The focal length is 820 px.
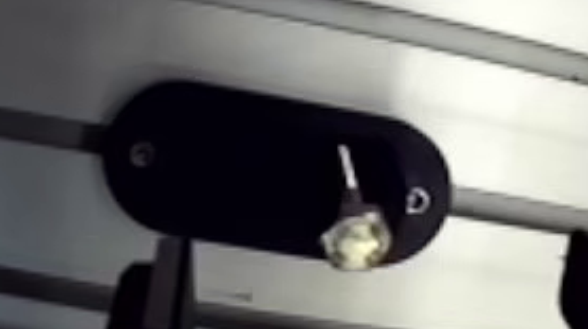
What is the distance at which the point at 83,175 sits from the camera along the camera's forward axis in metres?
0.240

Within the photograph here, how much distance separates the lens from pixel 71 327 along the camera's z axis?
0.820 ft

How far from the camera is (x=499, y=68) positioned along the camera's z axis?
0.249 meters

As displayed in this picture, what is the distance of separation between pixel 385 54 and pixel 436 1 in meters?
0.023

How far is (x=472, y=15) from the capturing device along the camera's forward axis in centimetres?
24.4

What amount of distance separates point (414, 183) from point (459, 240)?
31 mm

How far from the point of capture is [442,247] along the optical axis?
25.8cm

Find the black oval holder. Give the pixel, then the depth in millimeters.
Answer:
(213, 164), 229 millimeters

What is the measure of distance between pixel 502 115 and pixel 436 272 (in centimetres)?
5.4

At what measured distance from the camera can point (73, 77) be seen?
0.767 ft

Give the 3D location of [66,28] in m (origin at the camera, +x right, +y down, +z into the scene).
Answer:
(-0.066, -0.040, 0.231)

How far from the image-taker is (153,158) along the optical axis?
0.228 m

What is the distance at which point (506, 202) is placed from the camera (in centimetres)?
26.3

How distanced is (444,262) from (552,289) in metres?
0.042

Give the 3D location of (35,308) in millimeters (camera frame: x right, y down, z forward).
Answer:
(-82, 46, 247)
